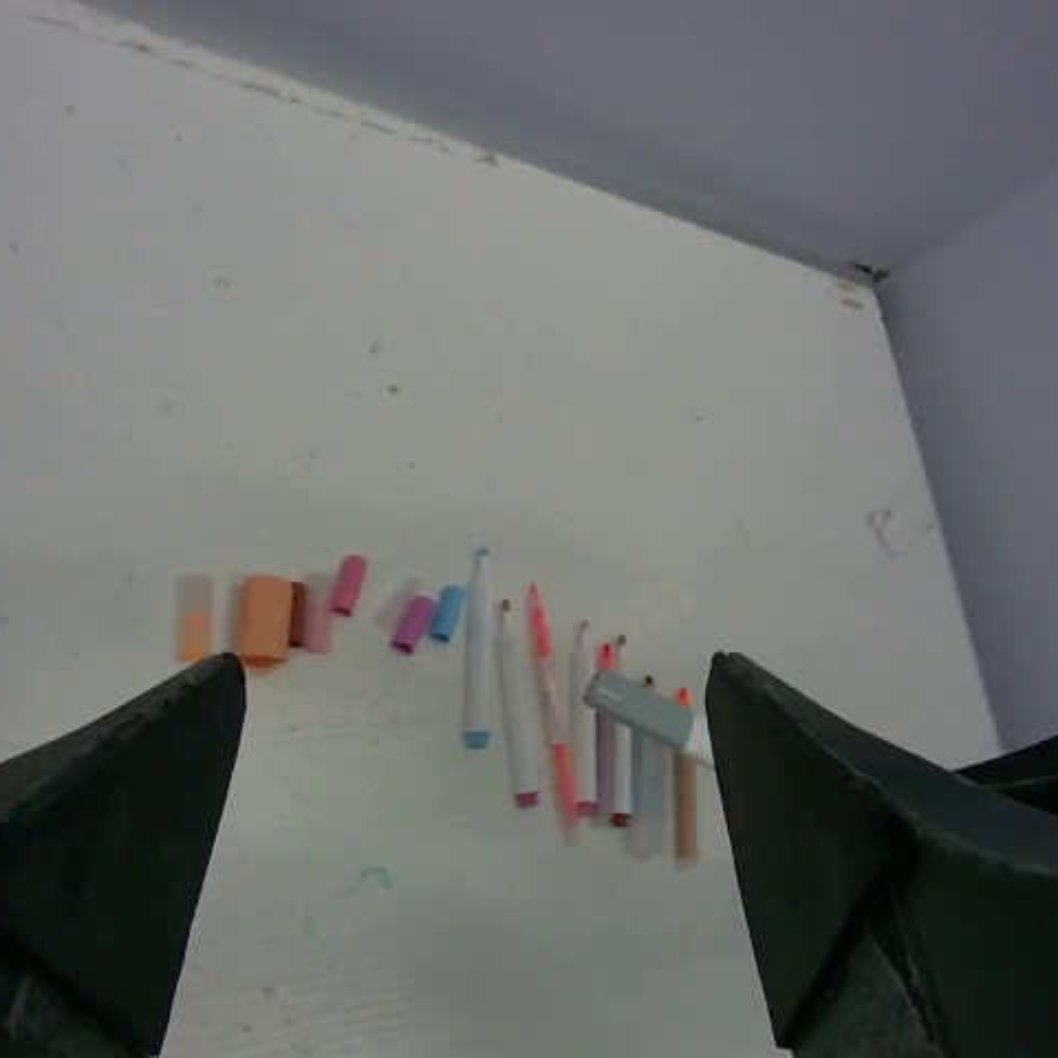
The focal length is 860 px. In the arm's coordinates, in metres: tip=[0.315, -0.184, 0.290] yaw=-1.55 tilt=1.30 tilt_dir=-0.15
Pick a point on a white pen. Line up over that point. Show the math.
White pen: at (479, 594)
Where the gripper would land: (163, 812)
Gap right in the picture ≈ 0.147 m
Gap up in the picture ≈ 0.124 m
Picture right, in the arm's axes = (cos(yaw), sin(yaw)) = (cos(-1.55), sin(-1.55)) = (0.021, -1.000)
Picture up, in the arm's axes = (-sin(yaw), cos(yaw)) = (1.000, 0.021)
Move = gap right × picture right + gap up × picture up = 0.147 × (0.021, -1.000) + 0.124 × (1.000, 0.021) = (0.127, -0.144) m
Target = tip + move = (0.315, -0.184) + (0.127, -0.144) = (0.442, -0.328) m
Length of the move = √(0.127² + (-0.144)²) = 0.192 m
Lined up already (within 0.02 m)? 0.192 ≥ 0.02, so no
